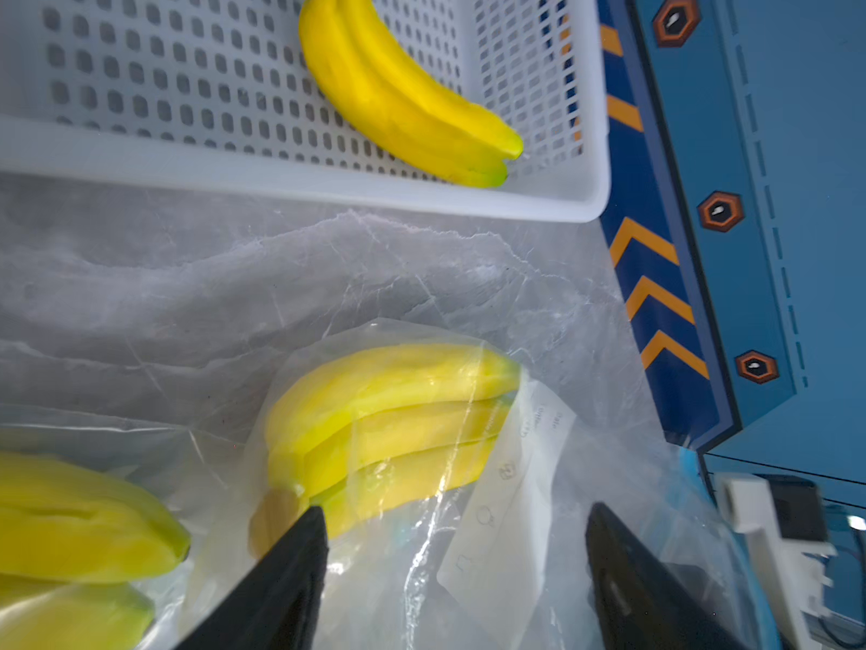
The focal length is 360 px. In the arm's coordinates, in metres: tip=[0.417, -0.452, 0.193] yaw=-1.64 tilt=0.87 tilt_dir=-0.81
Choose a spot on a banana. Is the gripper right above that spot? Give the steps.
Banana: at (46, 520)
Where the gripper would land: (320, 452)
Error right in the picture ~ -0.095 m
Error up in the picture ~ -0.015 m
Picture right, in the arm's axes = (cos(yaw), sin(yaw)) = (cos(-1.64), sin(-1.64)) = (-0.069, -0.998)
Picture up, in the arm's axes = (-sin(yaw), cos(yaw)) = (0.998, -0.069)
Move = error right * picture right + error up * picture up = -0.095 * (-0.069, -0.998) + (-0.015) * (0.998, -0.069) = (-0.008, 0.096) m
Goal = tip + move = (0.417, -0.452) + (-0.008, 0.096) = (0.409, -0.356) m
Distance to move = sqrt((-0.008)**2 + 0.096**2) = 0.096 m
Lined up (within 0.02 m)? 0.096 >= 0.02, so no
